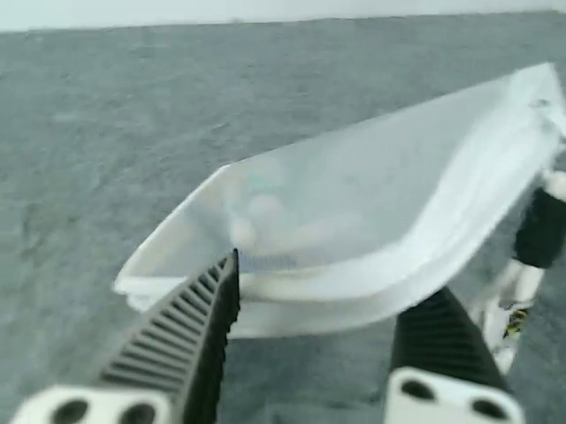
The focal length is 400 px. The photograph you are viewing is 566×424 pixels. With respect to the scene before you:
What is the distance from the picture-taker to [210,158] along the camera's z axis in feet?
1.008

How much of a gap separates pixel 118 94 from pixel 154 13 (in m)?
0.148

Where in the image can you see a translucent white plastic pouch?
(371, 186)

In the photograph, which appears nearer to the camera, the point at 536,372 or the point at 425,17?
the point at 536,372

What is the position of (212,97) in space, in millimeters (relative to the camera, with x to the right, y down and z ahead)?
(-61, -102, 346)

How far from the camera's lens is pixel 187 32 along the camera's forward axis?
1.304 feet

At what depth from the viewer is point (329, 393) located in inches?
8.63

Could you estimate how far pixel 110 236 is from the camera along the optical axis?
261mm

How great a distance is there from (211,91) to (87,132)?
0.108m

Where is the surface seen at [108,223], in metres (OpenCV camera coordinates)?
(-0.116, 0.006, 0.266)

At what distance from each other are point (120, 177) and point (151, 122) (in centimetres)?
6.0

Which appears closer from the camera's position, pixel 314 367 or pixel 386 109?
pixel 314 367

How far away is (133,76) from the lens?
35.3 centimetres

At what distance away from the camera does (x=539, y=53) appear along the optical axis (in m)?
0.441

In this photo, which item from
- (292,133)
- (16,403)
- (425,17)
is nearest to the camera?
(16,403)

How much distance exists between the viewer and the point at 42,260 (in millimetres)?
245

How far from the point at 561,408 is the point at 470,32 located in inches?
15.24

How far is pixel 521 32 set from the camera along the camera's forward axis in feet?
1.517
